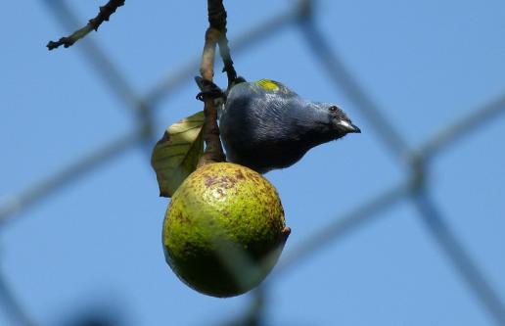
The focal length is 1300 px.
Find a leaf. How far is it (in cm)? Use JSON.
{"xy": [178, 153], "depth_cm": 87.1}
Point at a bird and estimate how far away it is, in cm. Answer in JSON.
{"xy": [275, 124], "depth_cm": 106.6}
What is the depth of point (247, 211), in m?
0.756
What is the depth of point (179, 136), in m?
0.879
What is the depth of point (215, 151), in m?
0.811
